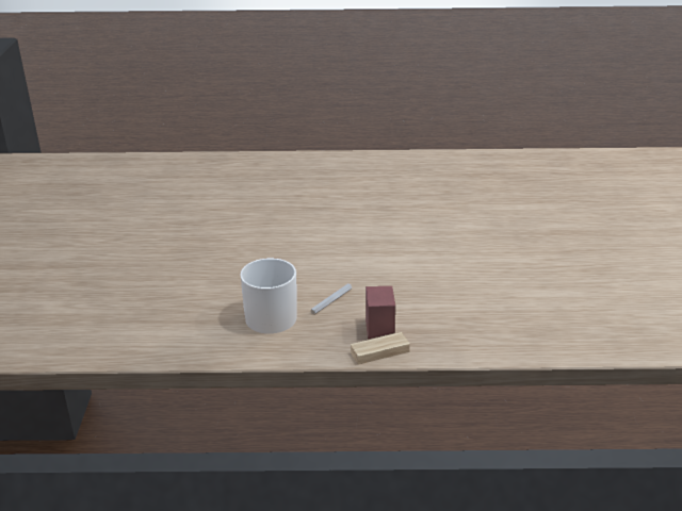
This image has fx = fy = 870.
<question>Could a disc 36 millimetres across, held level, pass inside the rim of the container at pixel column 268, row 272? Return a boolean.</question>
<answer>true</answer>
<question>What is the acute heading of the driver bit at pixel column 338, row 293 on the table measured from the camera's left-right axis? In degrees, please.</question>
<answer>51</answer>
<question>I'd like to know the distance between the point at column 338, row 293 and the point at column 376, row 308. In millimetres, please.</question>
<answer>119</answer>
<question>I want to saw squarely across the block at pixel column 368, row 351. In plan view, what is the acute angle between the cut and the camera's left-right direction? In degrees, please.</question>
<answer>70</answer>
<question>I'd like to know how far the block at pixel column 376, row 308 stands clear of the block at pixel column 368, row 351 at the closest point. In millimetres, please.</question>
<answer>5</answer>
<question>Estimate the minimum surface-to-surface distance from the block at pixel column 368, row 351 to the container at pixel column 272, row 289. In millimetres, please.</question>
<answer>98</answer>
